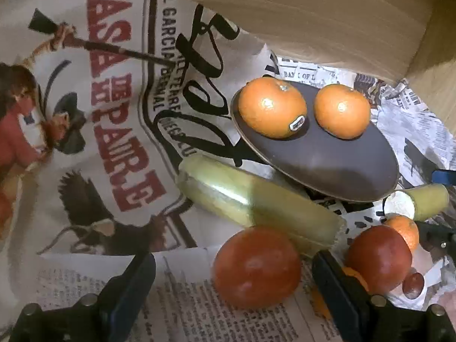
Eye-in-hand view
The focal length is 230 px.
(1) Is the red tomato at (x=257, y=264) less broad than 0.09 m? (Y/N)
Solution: Y
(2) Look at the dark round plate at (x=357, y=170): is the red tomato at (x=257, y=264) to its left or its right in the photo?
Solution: left
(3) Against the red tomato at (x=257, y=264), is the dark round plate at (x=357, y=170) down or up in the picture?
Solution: up
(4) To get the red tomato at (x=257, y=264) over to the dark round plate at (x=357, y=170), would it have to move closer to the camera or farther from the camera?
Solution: farther
